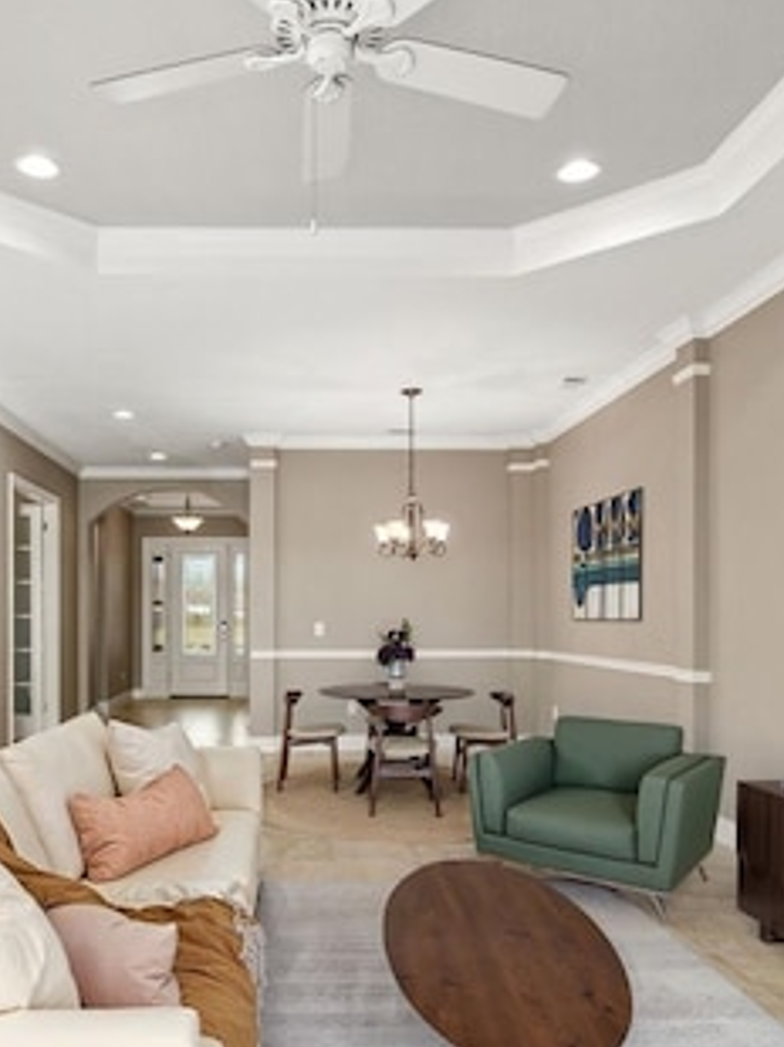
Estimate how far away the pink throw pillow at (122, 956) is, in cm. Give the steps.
Edges: (55, 934), (177, 934)
Real size ~ 24.1 cm
Size in the image = 177 - 55 = 122 px
Focal length ~ 880 px
Depth = focal length * real size / size in the image = 880 * 24.1 / 122 = 173.8 cm
